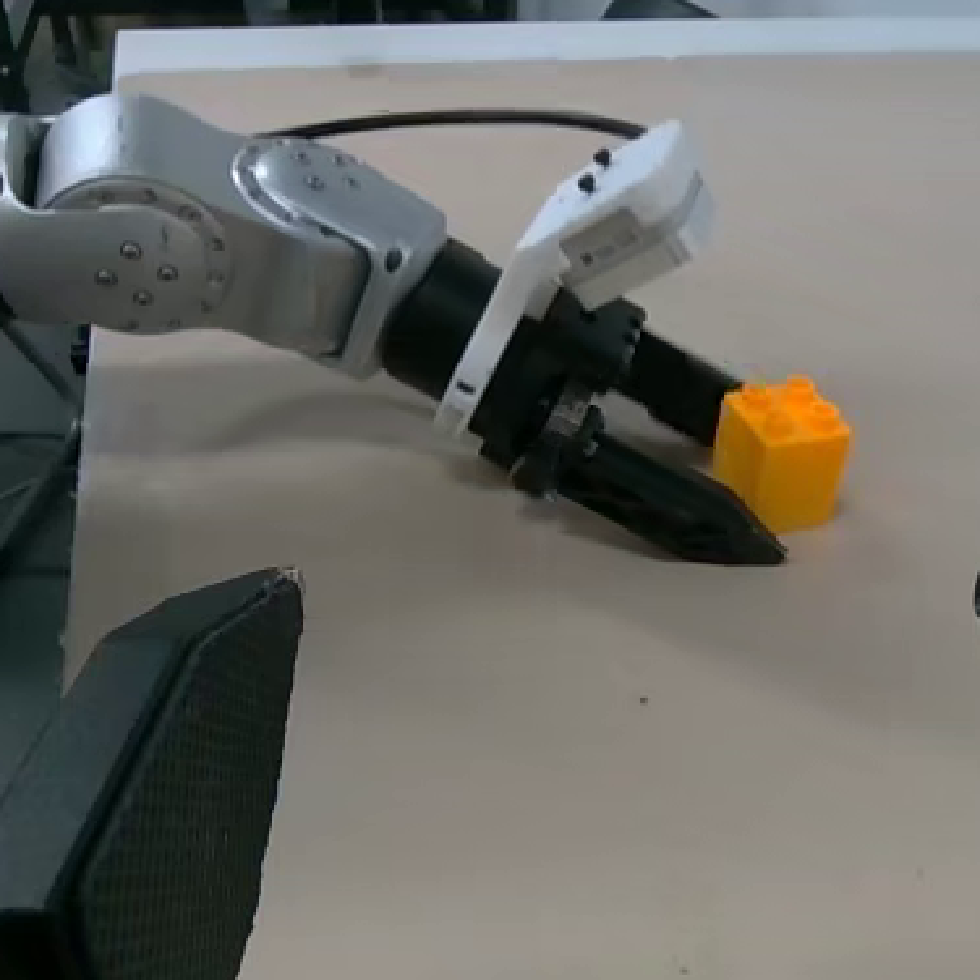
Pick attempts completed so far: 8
Input: Distance of the yellow-orange cube at column 782, row 448 from the lens?
Output: 318 mm
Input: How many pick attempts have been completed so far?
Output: So far, 8 pick attempts have been completed.
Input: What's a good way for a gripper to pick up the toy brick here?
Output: Grip opposite flat sides, gently.
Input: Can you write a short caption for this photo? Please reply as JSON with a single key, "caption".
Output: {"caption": "A robot arm reaching for a toy brick on a tabletop"}
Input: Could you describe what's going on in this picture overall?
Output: A silver robot arm with a black two-fingered gripper reaches across a beige tabletop, with an orange toy brick at its fingertips. A white device is mounted near the arm's wrist, and a dark cable curves behind it. In the foreground, a dark textured gripper finger pokes into view at the lower left.
